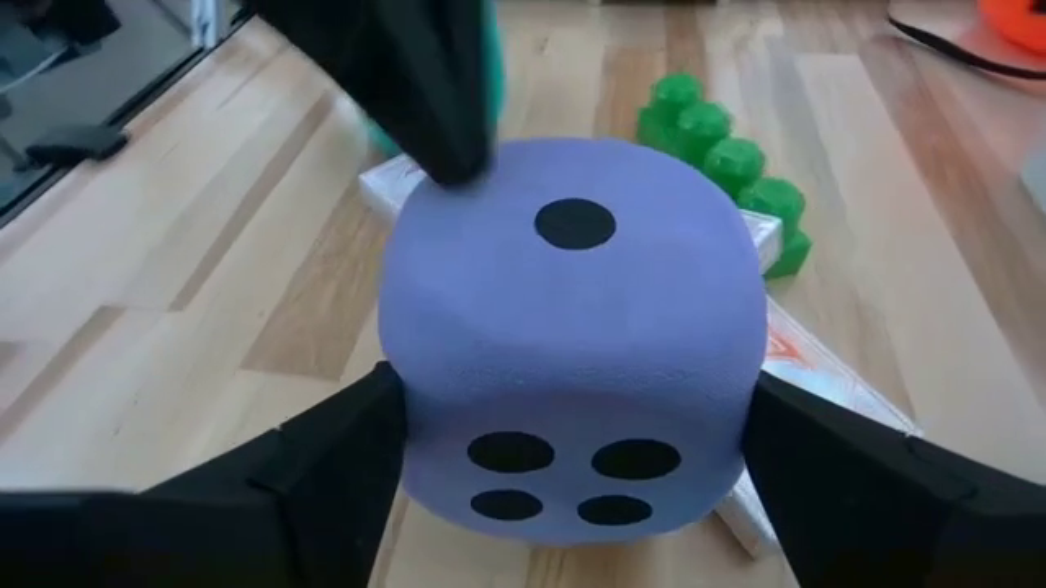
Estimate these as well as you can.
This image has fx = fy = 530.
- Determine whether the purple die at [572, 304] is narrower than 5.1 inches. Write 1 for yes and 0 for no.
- 1
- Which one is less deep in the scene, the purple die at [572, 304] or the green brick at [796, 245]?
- the purple die
